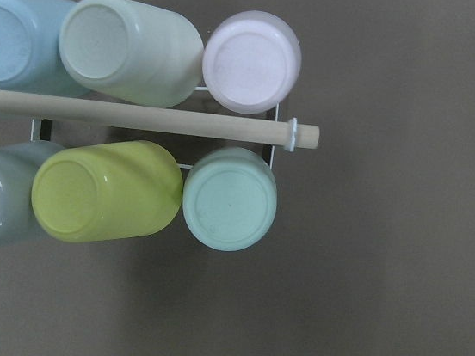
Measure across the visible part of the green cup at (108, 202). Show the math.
True size: about 6.0 cm
Opposite edges: (102, 145), (112, 238)
Apparent size = sqrt((112 - 102)^2 + (238 - 145)^2) = 94 px
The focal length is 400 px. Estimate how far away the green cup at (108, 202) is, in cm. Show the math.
Distance from the camera = focal length * true size / apparent size = 400 * 6.0 / 94 = 25.5 cm
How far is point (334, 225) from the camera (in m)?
0.41
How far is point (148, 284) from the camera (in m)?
0.40
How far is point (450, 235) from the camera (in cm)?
41.9
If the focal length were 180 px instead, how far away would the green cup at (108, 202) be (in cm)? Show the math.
Distance from the camera = focal length * true size / apparent size = 180 * 6.0 / 94 = 11.5 cm
